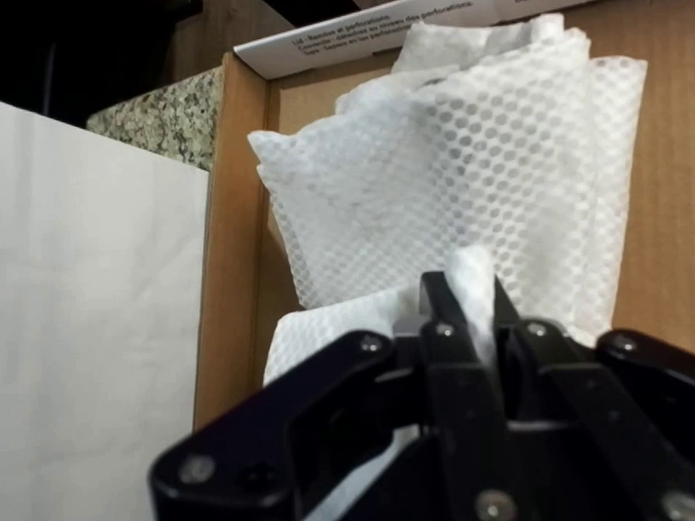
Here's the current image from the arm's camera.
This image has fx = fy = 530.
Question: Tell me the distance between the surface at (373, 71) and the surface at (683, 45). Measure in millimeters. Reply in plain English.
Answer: Roughly 168 mm in a straight line.

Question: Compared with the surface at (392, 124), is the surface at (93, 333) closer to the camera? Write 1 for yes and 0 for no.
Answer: 0

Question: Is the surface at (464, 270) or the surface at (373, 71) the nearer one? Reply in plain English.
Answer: The surface at (464, 270) is in front.

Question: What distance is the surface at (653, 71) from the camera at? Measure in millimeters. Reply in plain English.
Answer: It's 253 mm away.

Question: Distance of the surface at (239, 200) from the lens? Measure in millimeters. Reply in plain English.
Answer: About 347 mm.

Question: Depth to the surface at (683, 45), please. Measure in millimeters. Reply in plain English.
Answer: Approximately 247 mm.

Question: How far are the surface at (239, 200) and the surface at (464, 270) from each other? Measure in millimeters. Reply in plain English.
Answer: I'd say 222 mm.

